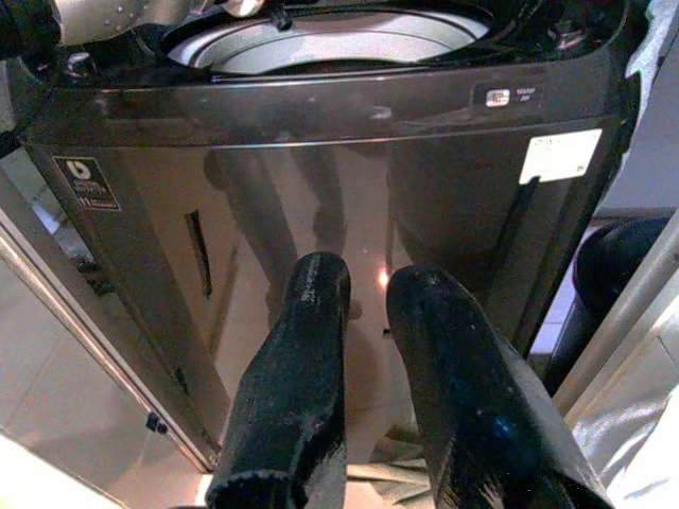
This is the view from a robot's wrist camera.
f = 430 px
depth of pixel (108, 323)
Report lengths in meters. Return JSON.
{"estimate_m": 0.523}
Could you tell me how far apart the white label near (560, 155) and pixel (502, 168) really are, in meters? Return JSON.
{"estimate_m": 0.047}
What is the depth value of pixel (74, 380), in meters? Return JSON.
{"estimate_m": 0.503}
